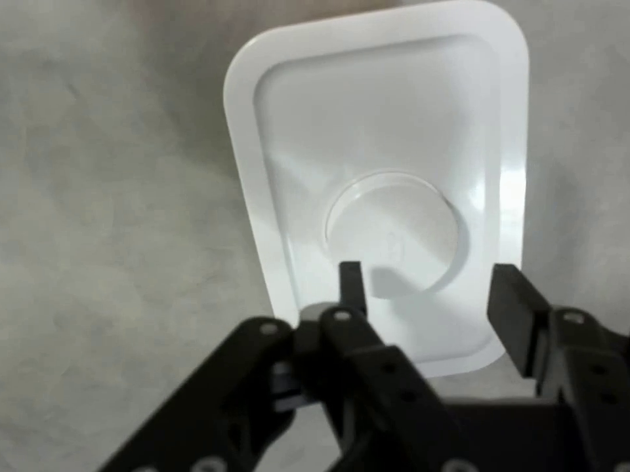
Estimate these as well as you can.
Operator: Could you figure out which of the point at (24, 81) and the point at (226, 349) is farther away? Format: JSON
Robot: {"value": "point at (24, 81)"}
Operator: What's the camera depth reading for the point at (357, 450)? (in cm) Format: JSON
Robot: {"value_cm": 8.5}
Operator: Let me know the depth of the point at (602, 273). (in cm) Format: JSON
Robot: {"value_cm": 38.3}
Operator: Give me the depth of the point at (237, 332). (in cm) Format: JSON
Robot: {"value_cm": 11.7}
Operator: Where along the depth axis is the point at (71, 83), counting from the camera? (in cm) Format: JSON
Robot: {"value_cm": 32.9}
Operator: what is distance of the point at (72, 360) to the camera
(in cm) Format: JSON
Robot: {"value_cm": 44.1}
